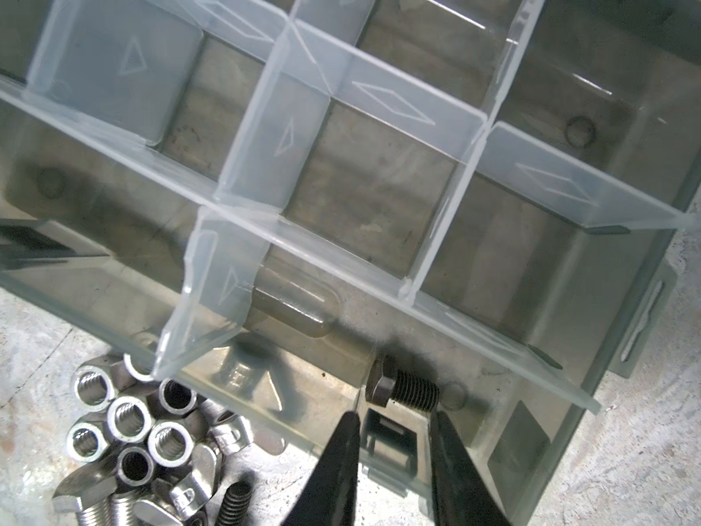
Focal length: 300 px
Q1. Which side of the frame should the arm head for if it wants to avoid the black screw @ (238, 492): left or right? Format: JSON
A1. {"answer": "right"}

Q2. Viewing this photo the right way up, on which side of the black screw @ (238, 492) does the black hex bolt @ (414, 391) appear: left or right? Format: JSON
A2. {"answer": "right"}

